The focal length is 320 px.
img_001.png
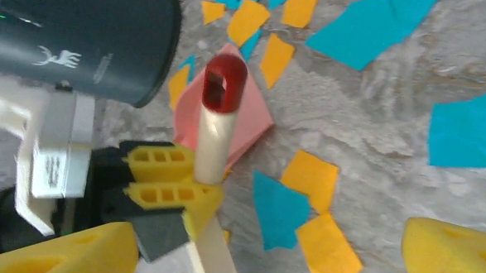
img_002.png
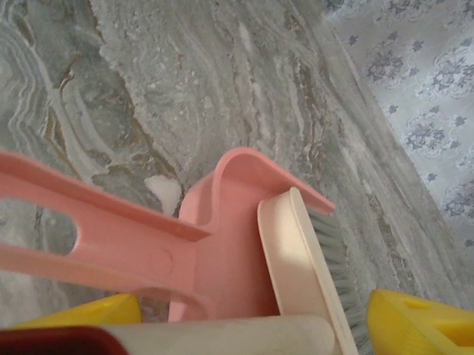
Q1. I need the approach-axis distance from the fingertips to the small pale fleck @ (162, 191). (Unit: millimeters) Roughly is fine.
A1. 71 millimetres

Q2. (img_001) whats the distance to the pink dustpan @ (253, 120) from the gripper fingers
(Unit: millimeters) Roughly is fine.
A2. 266 millimetres

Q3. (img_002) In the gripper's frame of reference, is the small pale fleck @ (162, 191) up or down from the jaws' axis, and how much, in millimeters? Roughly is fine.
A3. Up by 4 millimetres

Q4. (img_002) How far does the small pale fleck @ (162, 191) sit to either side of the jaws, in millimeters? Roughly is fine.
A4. Left by 44 millimetres

